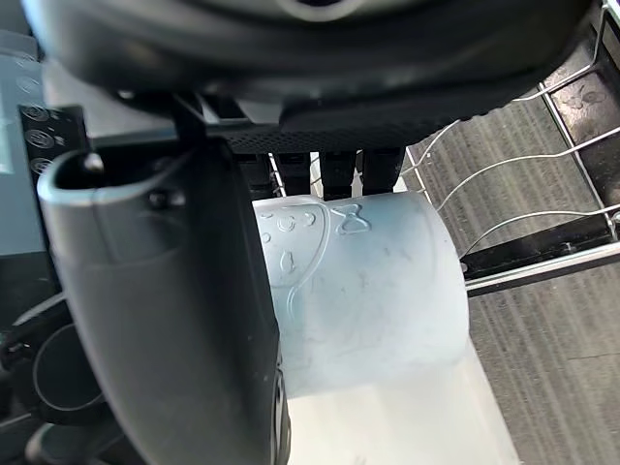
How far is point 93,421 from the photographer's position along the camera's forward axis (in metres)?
0.104

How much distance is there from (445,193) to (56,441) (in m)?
0.753

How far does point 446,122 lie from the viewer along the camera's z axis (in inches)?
2.51

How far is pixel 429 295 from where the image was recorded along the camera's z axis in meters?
0.093

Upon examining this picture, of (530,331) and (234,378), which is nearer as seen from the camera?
(234,378)

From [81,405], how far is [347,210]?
111 mm

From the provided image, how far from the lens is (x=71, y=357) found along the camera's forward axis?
10.0 centimetres

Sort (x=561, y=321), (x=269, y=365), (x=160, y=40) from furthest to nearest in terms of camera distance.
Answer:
1. (x=561, y=321)
2. (x=269, y=365)
3. (x=160, y=40)

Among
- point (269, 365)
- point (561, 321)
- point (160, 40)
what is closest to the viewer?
point (160, 40)

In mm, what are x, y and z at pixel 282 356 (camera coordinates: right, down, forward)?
(-10, 35, 86)

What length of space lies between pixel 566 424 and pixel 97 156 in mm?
818

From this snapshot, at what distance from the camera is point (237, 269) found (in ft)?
0.182

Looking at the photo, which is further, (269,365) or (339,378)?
(339,378)

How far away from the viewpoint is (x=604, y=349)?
1.688 feet

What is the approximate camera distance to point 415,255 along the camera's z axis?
0.095 meters

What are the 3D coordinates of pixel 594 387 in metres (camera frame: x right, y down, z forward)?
(0.511, 0.278, 0.526)

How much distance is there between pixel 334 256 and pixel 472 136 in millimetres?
717

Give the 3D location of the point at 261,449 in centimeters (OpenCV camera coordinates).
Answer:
(-1.2, 4.7, 6.4)

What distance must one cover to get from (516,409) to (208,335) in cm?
79.1

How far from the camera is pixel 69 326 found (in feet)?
0.333

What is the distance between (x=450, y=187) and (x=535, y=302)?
0.977 ft

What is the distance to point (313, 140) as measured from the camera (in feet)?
0.237

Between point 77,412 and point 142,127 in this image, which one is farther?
point 77,412
